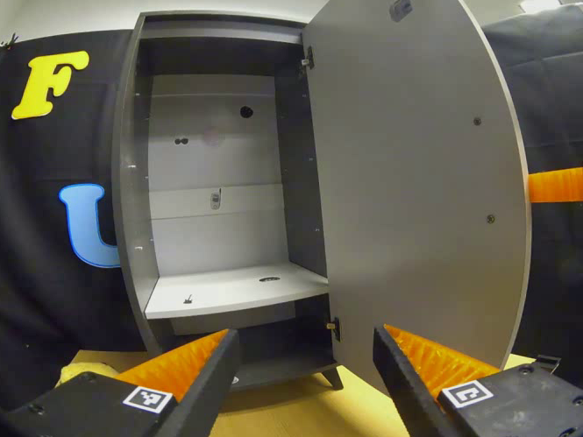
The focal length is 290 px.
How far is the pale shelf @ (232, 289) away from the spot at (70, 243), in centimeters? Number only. 60.3
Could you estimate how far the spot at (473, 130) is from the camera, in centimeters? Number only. 20.4
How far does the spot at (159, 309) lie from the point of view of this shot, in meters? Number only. 0.414
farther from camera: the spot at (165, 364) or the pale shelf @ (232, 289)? pale shelf @ (232, 289)
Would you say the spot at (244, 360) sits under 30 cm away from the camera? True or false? false
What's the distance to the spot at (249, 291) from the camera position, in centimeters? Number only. 53.3
